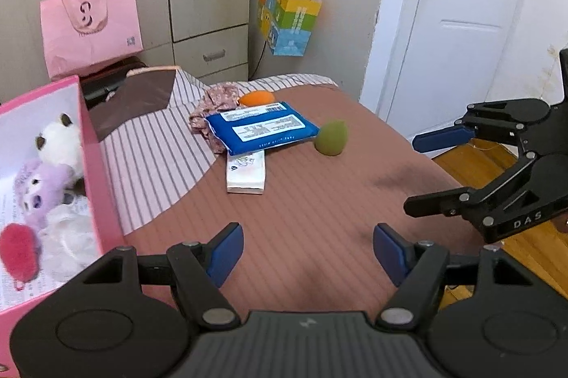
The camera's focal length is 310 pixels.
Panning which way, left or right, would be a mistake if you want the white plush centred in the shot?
right

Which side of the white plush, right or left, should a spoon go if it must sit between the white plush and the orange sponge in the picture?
right

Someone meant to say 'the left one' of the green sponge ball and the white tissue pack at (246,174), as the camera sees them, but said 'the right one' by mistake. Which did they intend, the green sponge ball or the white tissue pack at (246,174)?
the white tissue pack

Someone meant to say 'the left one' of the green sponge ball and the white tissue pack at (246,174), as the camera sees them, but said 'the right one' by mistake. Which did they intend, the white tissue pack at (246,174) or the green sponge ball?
the white tissue pack

